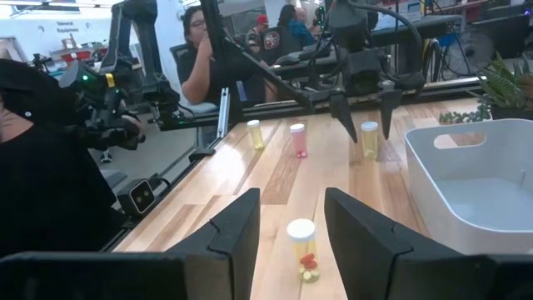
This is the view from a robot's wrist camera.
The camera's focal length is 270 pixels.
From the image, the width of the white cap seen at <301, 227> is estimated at 2.6 cm.
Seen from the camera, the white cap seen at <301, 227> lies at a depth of 25.7 cm.
